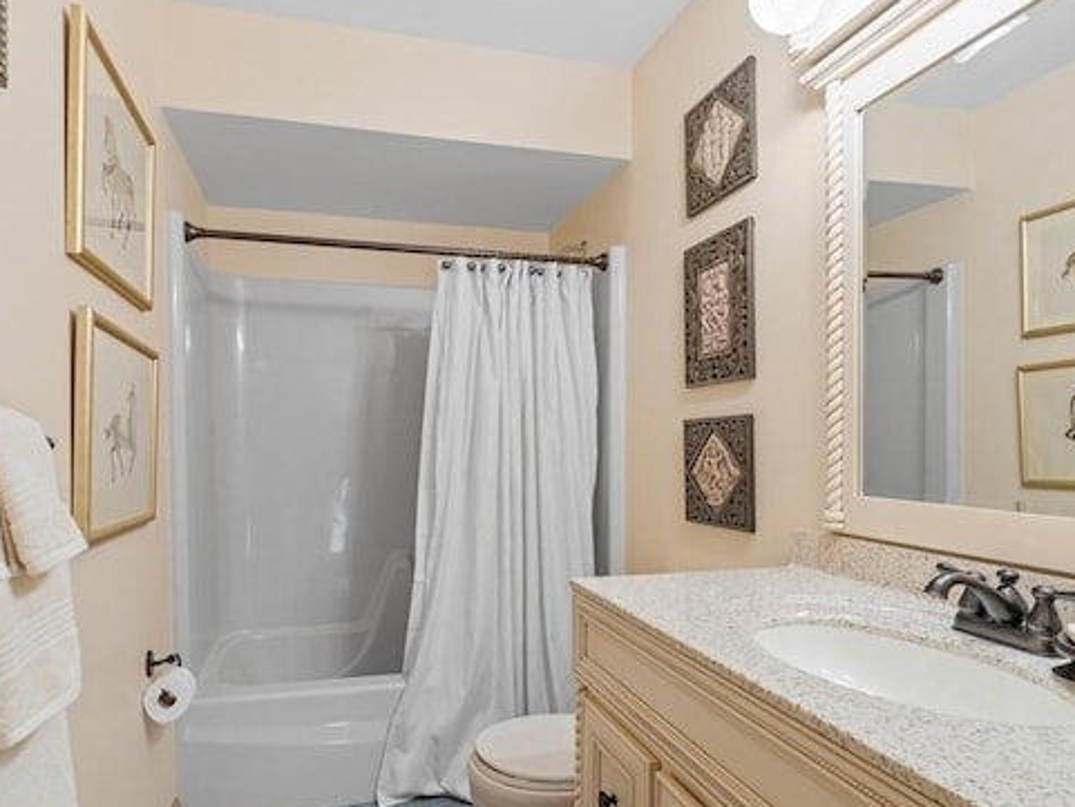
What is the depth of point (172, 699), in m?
1.626
